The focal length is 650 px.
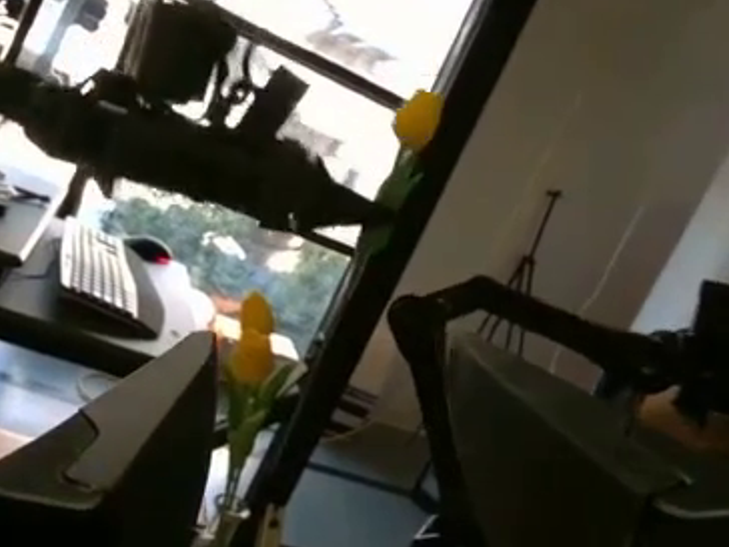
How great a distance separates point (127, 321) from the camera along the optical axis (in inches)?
41.24

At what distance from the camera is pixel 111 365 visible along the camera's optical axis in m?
0.96

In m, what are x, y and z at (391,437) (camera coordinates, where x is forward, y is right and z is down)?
(3.536, 0.130, 0.872)

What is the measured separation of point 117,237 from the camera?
142.5 cm

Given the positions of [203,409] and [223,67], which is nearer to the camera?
[203,409]

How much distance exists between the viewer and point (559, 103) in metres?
3.45

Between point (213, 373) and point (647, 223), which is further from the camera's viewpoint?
point (647, 223)

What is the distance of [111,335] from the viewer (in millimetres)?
980

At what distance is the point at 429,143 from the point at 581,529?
55.5 cm

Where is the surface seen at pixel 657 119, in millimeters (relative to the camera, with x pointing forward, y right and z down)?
(3511, 1481, -793)

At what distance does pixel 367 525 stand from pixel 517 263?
1604mm

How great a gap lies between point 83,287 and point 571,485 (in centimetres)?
106.7

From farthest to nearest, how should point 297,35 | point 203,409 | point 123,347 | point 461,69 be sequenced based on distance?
point 297,35 > point 123,347 > point 461,69 > point 203,409

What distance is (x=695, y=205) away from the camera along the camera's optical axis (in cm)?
361.2

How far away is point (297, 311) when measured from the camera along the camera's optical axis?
151.65 inches

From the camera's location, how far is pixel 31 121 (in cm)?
47.5

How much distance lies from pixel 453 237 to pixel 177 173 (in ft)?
10.43

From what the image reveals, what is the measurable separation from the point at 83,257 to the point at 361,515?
2.05 m

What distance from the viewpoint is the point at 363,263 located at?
62.4 centimetres

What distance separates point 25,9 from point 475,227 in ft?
9.63

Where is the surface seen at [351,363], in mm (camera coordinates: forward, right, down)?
(652, -15, 89)

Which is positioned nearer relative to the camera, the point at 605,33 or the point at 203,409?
the point at 203,409

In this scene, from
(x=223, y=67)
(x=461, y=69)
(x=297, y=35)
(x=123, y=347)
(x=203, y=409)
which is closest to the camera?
(x=203, y=409)
